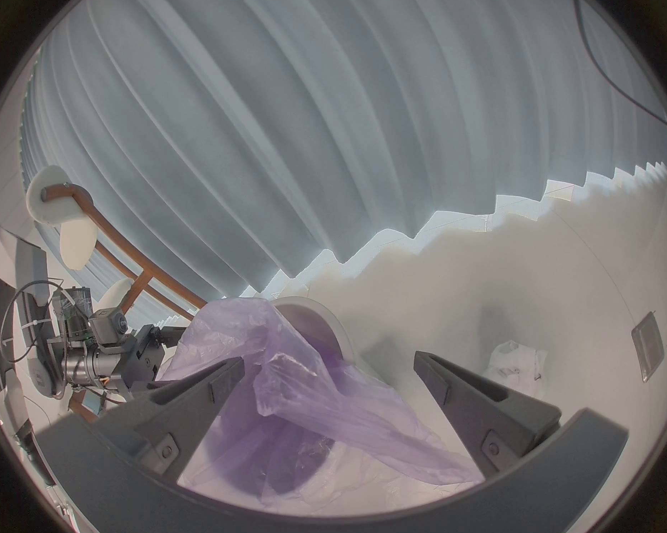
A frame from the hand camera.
excess range of the spot at pixel (465, 302) relative to the spot at pixel (371, 105) = 5 cm
distance the spot at pixel (295, 247) to the spot at pixel (467, 232) = 50 cm
the spot at pixel (371, 105)–the spot at pixel (374, 323) distance = 45 cm
closer: the spot at pixel (354, 165) or the spot at pixel (295, 247) = the spot at pixel (354, 165)
depth reading for the spot at pixel (467, 232) = 42 cm
